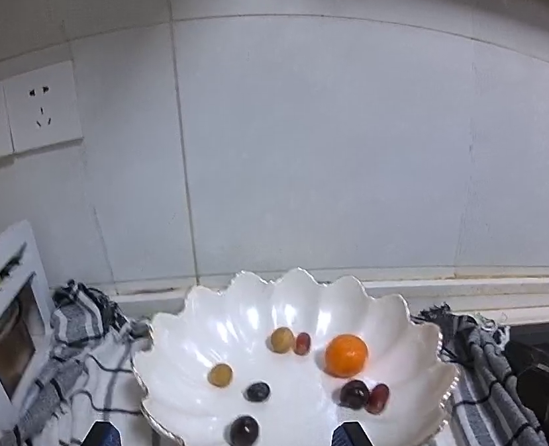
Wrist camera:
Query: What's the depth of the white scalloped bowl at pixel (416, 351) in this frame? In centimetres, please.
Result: Around 37.8 centimetres
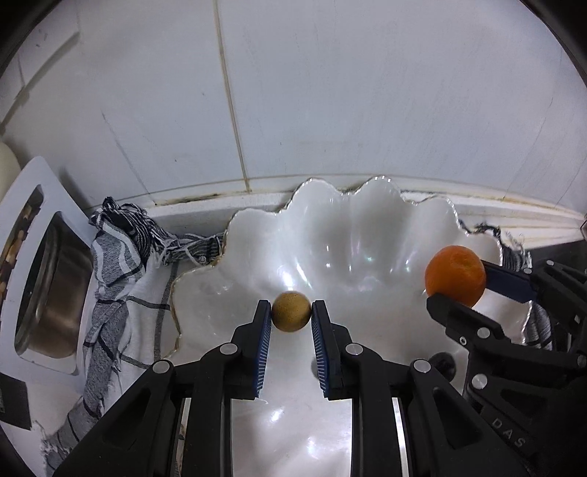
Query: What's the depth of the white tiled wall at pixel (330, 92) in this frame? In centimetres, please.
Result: Around 13.0 centimetres
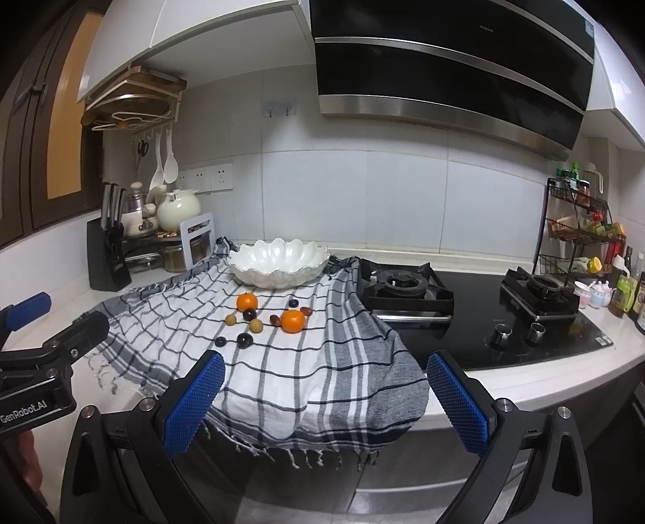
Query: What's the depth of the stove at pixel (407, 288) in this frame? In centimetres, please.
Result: Around 52.6 centimetres
